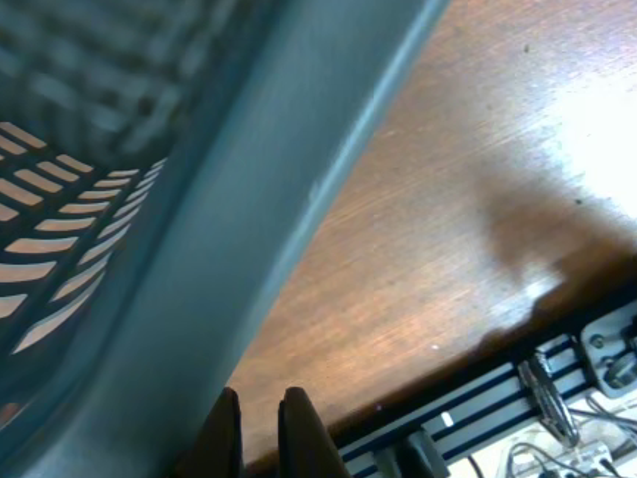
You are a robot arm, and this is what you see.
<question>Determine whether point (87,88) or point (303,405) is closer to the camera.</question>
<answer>Should be point (303,405).</answer>
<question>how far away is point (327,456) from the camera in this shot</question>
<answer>Close to 6.6 cm.</answer>
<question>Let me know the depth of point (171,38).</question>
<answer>About 27.5 cm.</answer>
